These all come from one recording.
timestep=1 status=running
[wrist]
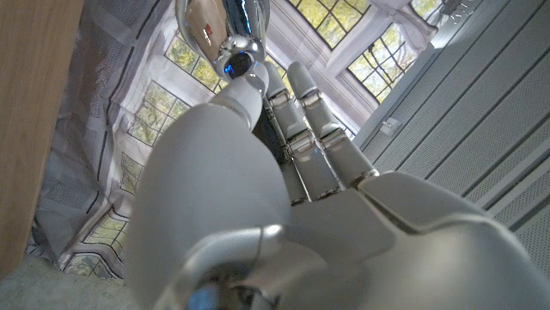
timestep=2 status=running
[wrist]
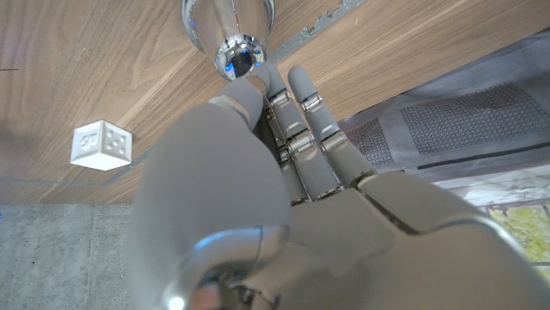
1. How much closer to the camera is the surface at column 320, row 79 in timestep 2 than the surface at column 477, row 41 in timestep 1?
32.3 in
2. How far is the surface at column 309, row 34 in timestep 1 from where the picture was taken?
Around 19.9 in
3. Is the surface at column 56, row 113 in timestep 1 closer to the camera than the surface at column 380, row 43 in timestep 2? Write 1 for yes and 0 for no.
0
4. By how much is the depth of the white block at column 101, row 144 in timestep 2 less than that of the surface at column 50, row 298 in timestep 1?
18.2 in
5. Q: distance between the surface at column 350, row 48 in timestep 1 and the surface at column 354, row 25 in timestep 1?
Around 2.0 in
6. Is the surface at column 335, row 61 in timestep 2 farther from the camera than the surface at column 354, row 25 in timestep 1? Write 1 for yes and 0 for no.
0
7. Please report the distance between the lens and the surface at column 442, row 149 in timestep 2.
Around 12.4 in
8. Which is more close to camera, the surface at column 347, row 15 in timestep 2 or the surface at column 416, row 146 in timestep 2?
The surface at column 347, row 15 in timestep 2
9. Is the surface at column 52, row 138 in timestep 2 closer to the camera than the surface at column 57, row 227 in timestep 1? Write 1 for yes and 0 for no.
1
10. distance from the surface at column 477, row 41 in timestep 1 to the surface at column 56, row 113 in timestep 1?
Around 78.8 in
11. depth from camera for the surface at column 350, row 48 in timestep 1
Around 21.3 in
